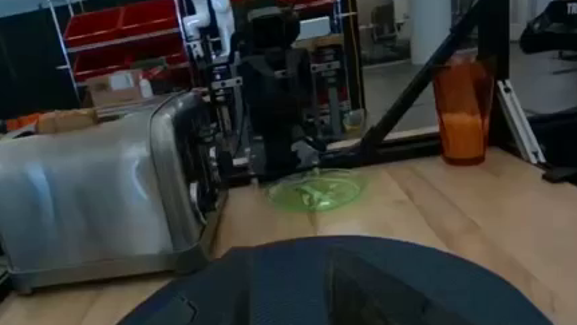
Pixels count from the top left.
Is the separation between the point at [348, 292] and the camera under 4.1 centimeters? Answer: no
distance from camera to the point at [40, 98]? (in centimeters) Digits only. Answer: 439.7
Quick one: the point at [419, 268] nearer the lens than the point at [449, 171]? Answer: yes
Give the depth of the point at [66, 42] relative to the camera. (in centimeters) Digits only. Answer: 444.7
Figure out whether the point at [114, 273] or the point at [38, 44] is nearer the camera. Answer: point at [114, 273]
